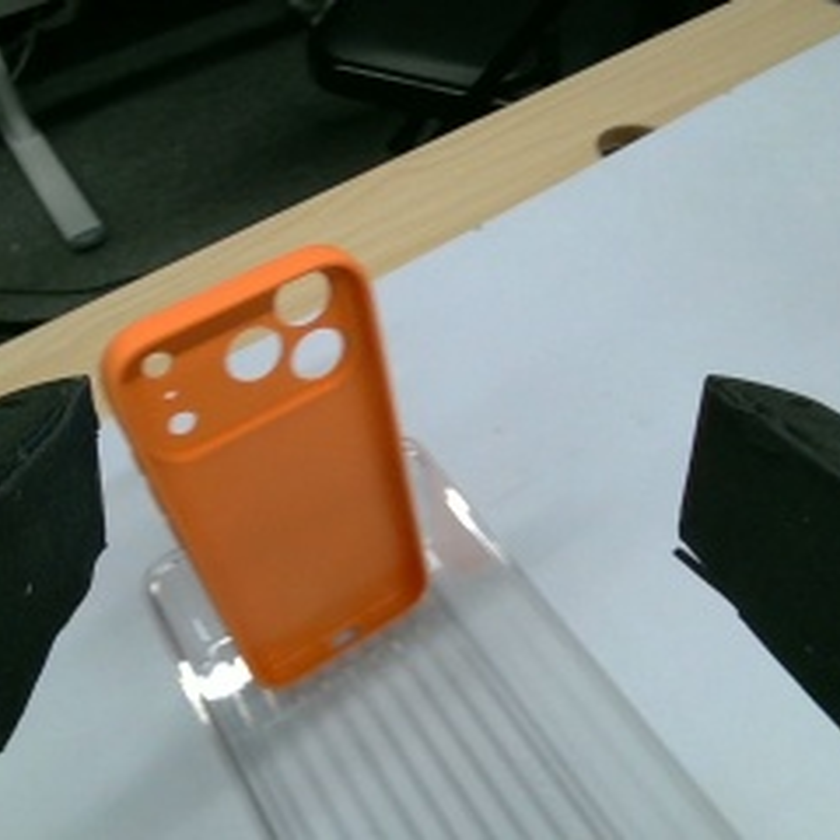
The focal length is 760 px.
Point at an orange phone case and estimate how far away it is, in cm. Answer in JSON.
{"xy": [229, 376], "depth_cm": 20.7}
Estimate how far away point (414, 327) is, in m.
0.378
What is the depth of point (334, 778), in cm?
26.0
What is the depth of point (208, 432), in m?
0.213
